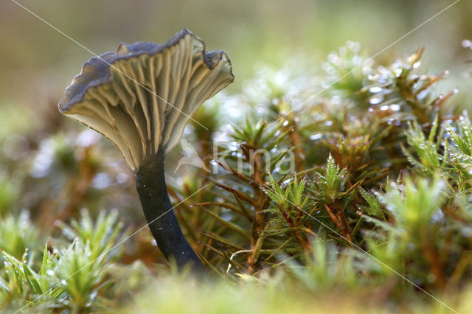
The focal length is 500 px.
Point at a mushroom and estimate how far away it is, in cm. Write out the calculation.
Position in the image: (150, 115)
Opposite edges: (145, 42), (167, 259)
Size in the image = √((167 - 145)² + (259 - 42)²) = 218 px
Physical size ≈ 2.7 cm
Distance = focal length · physical size / size in the image = 500 · 2.7 / 218 = 6.2 cm
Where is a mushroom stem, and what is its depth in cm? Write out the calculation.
Position in the image: (162, 212)
Opposite edges: (144, 164), (181, 267)
Size in the image = √((181 - 144)² + (267 - 164)²) = 109 px
Physical size ≈ 1.4 cm
Distance = focal length · physical size / size in the image = 500 · 1.4 / 109 = 6.4 cm
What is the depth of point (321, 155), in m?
0.074
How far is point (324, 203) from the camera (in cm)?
6.2
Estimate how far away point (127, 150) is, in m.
0.065
